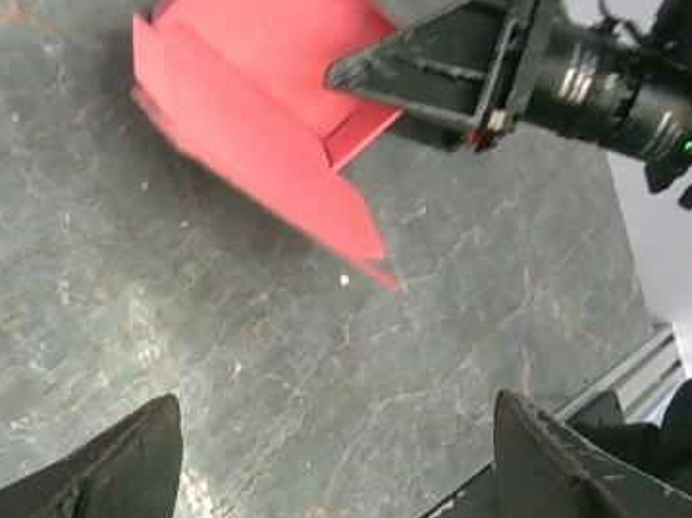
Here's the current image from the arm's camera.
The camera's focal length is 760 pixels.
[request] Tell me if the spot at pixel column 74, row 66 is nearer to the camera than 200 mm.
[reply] No
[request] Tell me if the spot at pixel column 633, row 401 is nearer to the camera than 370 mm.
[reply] No
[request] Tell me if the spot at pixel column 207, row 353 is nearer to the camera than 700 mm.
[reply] Yes
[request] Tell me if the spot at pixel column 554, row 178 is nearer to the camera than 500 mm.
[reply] No
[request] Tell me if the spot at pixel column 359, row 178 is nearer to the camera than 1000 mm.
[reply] Yes
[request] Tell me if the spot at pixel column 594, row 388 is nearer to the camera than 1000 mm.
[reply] Yes
